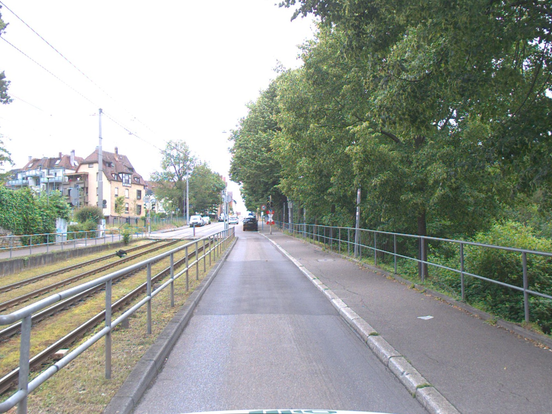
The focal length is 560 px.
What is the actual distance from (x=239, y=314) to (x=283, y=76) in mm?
7589

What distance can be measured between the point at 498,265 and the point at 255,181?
3445cm

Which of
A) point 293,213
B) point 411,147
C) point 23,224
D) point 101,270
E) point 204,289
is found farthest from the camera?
point 293,213

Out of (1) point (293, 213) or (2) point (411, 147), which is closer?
(2) point (411, 147)

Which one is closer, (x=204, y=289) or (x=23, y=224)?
(x=204, y=289)

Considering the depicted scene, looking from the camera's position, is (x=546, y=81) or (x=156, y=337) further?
(x=546, y=81)

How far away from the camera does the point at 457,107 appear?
28.6 ft

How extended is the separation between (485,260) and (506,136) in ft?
34.0

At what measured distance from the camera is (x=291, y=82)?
14.5 metres

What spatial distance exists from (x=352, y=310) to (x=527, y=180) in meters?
3.04

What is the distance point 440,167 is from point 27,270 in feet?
60.6

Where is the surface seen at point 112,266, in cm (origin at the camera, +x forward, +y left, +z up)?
(2588, 762, -263)

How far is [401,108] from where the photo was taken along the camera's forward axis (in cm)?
649

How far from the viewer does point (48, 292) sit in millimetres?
17772

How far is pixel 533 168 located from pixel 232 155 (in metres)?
58.4

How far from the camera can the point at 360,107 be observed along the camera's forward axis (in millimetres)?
13242

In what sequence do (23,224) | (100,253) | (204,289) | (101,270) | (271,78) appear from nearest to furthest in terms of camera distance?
1. (204,289)
2. (271,78)
3. (101,270)
4. (23,224)
5. (100,253)

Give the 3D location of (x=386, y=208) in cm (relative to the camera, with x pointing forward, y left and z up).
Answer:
(1468, -290, -4)

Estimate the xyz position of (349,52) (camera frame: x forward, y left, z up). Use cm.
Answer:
(721, -94, 190)

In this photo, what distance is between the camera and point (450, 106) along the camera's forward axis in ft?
28.4

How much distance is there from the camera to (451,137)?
12434 millimetres

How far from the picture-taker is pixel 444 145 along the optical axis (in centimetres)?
1242

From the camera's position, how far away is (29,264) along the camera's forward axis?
2368 cm
